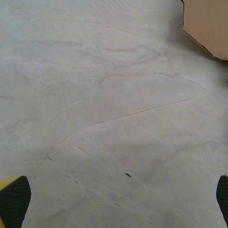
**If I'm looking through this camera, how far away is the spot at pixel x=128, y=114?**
0.167 m.

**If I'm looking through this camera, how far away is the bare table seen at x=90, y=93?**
0.180 m.

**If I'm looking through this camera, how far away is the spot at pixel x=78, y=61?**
0.204 m.

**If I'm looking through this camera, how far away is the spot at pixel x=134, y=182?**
0.134 m.

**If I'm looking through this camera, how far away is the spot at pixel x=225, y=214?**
0.085 m.

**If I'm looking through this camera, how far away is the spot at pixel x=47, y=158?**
0.144 m.

